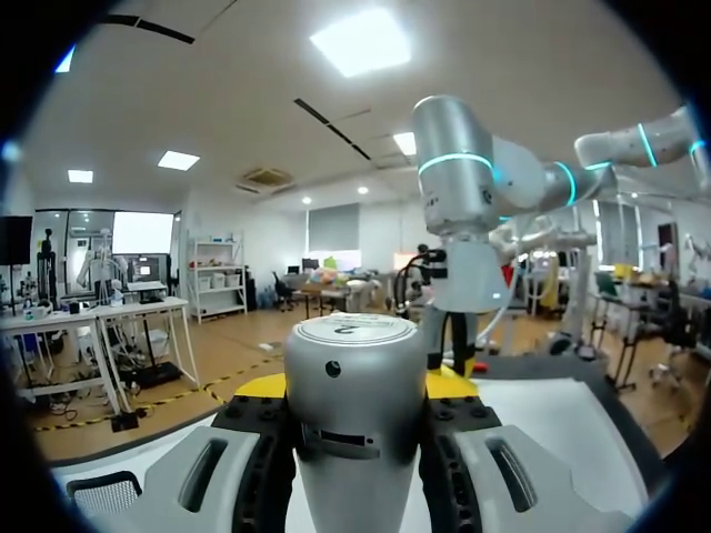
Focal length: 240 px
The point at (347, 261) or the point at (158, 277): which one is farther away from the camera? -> point at (347, 261)
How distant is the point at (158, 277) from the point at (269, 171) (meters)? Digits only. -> 2.73
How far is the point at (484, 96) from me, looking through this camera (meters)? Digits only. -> 1.59
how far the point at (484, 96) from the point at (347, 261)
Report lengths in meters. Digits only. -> 4.39
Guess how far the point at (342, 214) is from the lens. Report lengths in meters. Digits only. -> 5.42
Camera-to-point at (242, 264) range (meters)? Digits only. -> 4.57
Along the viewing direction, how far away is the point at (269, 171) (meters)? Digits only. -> 3.56
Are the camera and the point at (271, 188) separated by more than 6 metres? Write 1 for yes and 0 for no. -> 0
